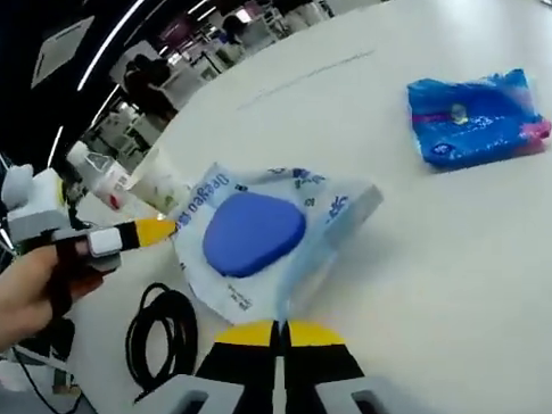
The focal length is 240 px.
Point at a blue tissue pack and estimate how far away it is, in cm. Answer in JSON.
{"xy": [255, 228], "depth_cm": 17.8}
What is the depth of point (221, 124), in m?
0.44
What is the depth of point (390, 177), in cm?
16.5
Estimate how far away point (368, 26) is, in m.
0.42
